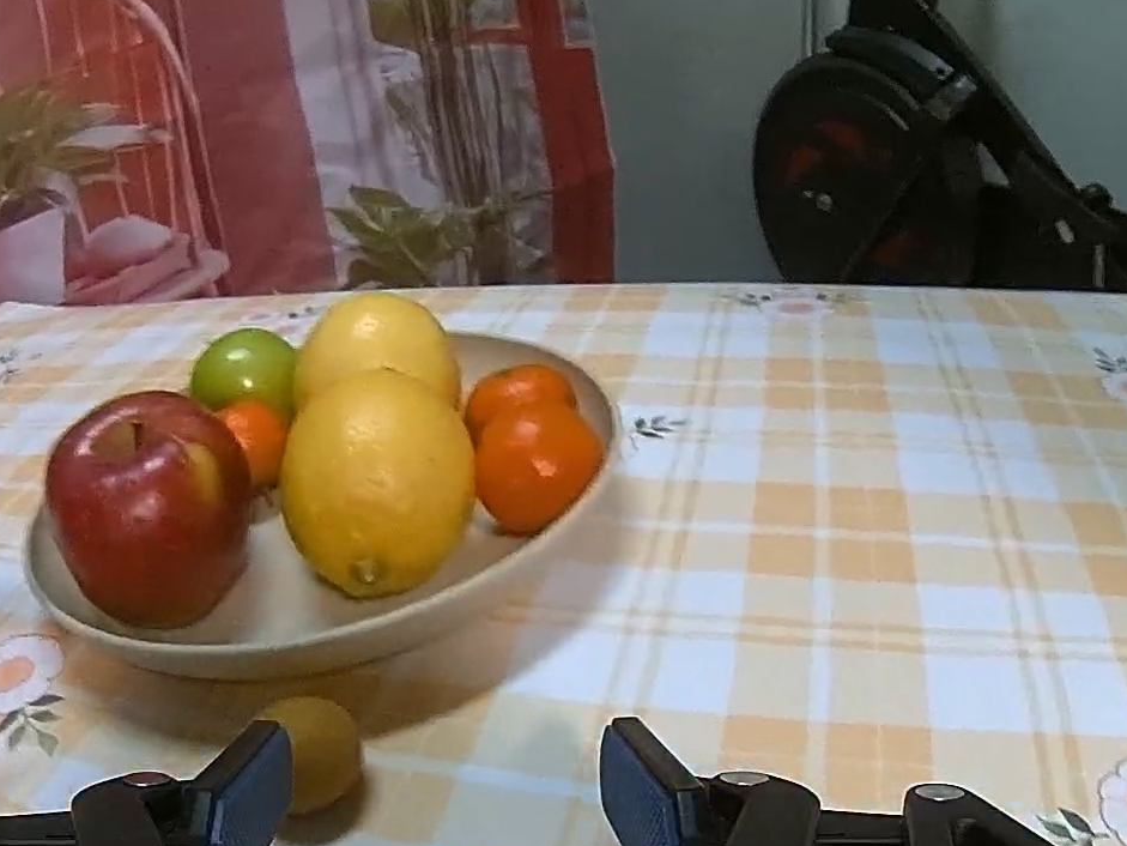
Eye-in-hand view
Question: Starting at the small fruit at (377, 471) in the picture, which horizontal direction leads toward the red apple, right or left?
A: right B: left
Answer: B

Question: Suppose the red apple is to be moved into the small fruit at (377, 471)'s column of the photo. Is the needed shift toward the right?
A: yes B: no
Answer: A

